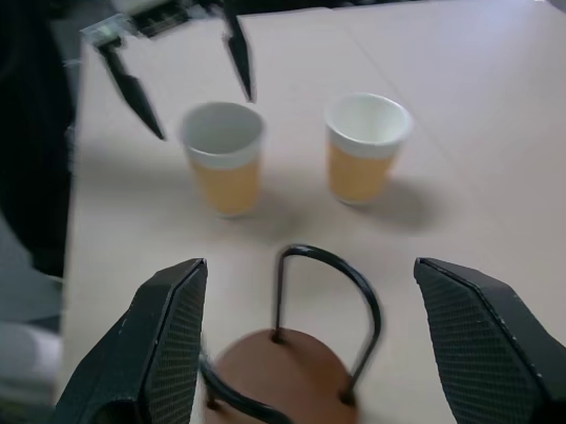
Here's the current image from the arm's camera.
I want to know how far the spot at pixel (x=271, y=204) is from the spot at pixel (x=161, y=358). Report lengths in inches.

13

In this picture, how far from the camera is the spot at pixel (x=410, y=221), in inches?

15

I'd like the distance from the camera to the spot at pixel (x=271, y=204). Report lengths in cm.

40

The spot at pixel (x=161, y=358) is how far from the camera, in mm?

65

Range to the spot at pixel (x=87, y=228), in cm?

37

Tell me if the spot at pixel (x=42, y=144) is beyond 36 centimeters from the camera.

yes

